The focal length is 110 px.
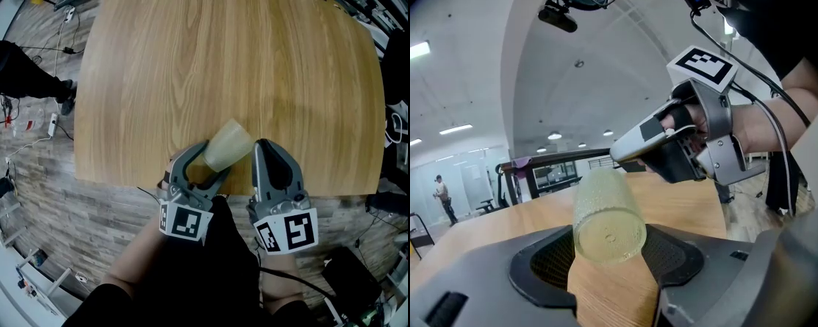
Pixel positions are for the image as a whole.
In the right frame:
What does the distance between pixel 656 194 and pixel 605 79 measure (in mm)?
3712

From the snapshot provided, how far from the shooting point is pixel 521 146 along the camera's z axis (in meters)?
4.606

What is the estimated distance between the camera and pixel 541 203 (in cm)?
45.7

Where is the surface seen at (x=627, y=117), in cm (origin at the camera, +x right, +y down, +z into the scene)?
(70.6, -240.8, 563.9)

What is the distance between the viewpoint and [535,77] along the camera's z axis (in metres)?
2.025

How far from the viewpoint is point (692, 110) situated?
0.110 meters

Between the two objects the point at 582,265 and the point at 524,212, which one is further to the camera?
the point at 524,212

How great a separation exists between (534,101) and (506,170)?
3479mm

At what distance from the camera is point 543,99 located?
2863mm

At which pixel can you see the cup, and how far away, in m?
(605, 218), 0.069 m

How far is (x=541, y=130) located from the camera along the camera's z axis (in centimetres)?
440.0

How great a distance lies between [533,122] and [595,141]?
10.961 ft

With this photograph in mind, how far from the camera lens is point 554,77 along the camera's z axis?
7.514 ft

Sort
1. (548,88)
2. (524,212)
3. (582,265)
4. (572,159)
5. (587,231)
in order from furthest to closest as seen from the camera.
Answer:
(548,88)
(572,159)
(524,212)
(582,265)
(587,231)

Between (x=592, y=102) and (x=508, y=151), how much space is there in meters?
3.860

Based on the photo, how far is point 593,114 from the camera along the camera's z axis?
15.195 feet

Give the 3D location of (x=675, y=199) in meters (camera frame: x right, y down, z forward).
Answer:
(0.187, 0.107, 0.304)

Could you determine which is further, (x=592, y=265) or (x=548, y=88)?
(x=548, y=88)
